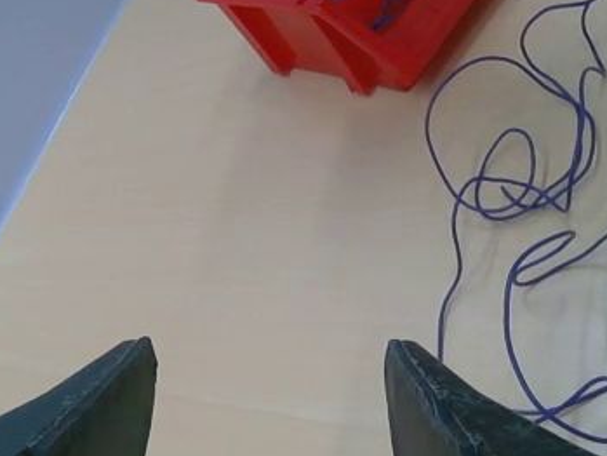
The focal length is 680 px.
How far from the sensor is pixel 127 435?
0.409 feet

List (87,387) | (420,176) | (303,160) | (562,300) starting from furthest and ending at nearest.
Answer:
(303,160) → (420,176) → (562,300) → (87,387)

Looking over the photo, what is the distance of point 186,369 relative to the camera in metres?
0.398

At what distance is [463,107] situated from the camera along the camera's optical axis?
1.293 feet

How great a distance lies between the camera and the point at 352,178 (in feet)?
1.355

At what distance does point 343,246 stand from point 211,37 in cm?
30.6

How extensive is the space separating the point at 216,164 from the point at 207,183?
17mm

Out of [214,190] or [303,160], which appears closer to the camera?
[303,160]

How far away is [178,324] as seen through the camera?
1.395ft

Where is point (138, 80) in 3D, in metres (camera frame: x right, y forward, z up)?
(-0.155, 0.645, 0.137)

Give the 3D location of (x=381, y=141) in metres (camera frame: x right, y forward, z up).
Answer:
(0.047, 0.416, 0.051)

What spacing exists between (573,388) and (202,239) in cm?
26.4

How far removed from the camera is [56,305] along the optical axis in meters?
0.514

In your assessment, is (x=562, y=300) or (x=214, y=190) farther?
(x=214, y=190)

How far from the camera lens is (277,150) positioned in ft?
1.533

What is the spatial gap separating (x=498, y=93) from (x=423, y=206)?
79 mm

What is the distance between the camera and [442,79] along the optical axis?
1.369 feet

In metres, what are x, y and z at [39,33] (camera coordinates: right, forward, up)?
(-0.265, 0.690, 0.194)

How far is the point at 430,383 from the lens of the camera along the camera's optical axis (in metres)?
0.110

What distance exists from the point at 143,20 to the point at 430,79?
15.75 inches

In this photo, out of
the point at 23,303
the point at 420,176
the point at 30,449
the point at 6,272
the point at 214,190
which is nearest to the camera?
the point at 30,449

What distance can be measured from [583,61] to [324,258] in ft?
0.566

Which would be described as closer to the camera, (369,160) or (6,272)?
(369,160)
